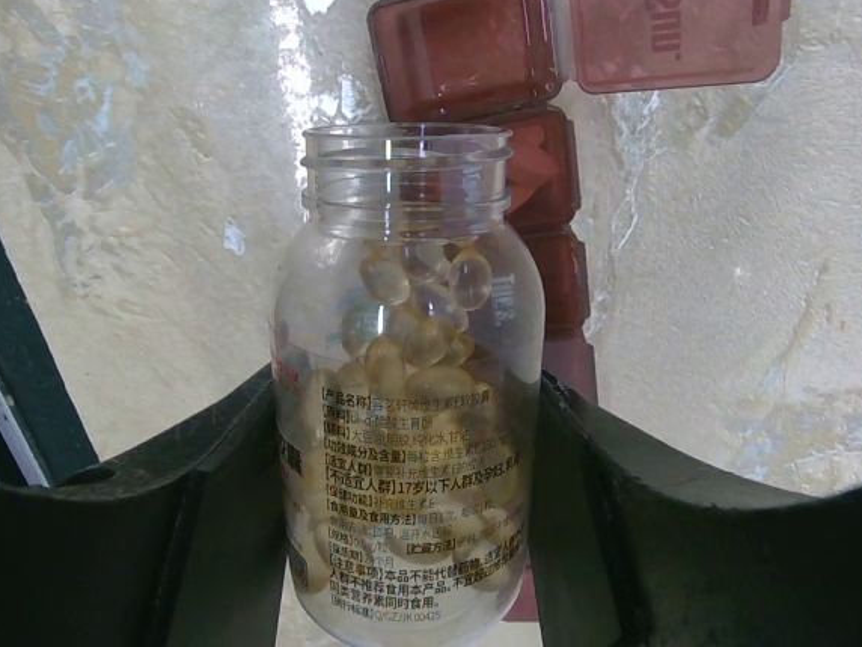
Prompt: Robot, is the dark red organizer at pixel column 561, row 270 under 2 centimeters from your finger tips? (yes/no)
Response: No.

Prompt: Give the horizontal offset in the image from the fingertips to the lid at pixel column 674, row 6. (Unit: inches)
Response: Right: 1.9 inches.

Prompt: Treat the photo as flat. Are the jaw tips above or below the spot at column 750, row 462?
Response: Above.

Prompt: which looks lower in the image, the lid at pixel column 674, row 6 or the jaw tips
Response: The jaw tips.

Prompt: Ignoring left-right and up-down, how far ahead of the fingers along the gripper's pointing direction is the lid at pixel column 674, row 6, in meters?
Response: Approx. 0.024 meters.

